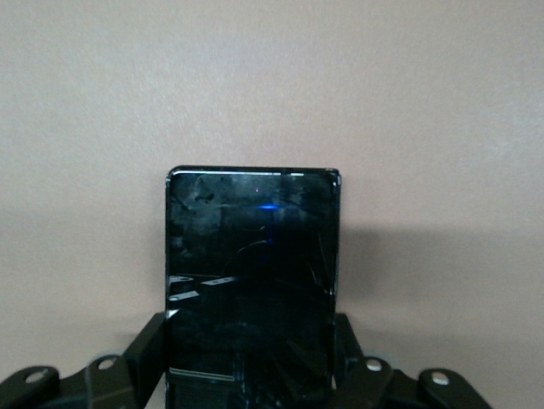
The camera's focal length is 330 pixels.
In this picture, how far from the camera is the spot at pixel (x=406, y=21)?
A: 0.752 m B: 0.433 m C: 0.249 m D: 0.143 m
D
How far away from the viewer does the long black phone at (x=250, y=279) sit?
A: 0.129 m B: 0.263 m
A
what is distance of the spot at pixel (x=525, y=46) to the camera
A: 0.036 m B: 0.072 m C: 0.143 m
C
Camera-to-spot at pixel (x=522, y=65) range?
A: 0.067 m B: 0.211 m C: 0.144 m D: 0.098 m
C
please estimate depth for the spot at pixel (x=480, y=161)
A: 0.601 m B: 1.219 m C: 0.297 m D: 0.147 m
D
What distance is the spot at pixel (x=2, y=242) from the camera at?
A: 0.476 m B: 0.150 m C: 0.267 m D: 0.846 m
B
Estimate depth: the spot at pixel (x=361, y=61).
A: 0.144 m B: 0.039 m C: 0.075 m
A
